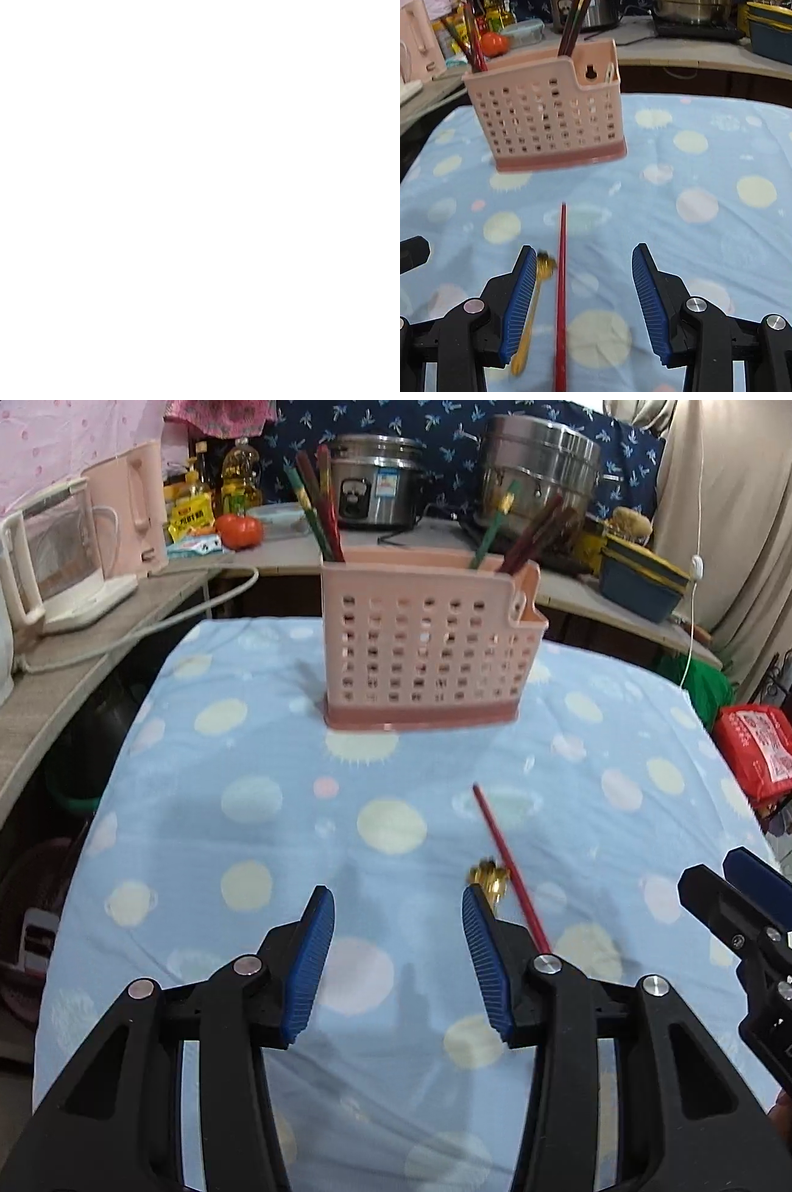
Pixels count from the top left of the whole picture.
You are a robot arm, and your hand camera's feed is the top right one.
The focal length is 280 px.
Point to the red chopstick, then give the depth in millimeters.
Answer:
(560, 314), 220 millimeters

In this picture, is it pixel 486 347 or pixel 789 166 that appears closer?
pixel 486 347

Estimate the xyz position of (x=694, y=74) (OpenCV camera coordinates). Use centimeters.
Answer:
(27.1, -32.6, 66.6)

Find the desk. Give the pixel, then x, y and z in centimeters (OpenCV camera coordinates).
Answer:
(783, 225), at (20.4, 3.3, 24.9)

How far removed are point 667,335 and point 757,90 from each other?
81.8 cm

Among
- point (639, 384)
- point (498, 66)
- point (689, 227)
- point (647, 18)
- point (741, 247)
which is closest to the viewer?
point (639, 384)

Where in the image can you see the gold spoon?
[534,305]

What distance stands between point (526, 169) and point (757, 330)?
345mm

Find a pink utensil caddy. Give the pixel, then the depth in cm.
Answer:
[547, 122], 32.2 cm

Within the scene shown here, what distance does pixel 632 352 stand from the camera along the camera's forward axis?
190 millimetres

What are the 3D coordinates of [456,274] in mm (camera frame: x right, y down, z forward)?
(-146, 85, 259)

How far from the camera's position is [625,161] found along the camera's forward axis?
0.357 meters

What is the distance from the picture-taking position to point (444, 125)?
52.1 centimetres

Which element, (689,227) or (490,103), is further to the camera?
(490,103)

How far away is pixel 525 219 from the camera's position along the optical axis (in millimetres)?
306

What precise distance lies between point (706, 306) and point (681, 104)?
0.438 m

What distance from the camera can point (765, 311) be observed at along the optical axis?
0.628 feet

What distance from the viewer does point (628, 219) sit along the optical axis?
0.288 m

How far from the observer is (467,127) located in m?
0.498

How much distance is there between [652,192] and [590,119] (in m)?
0.115

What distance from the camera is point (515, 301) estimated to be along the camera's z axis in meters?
0.085
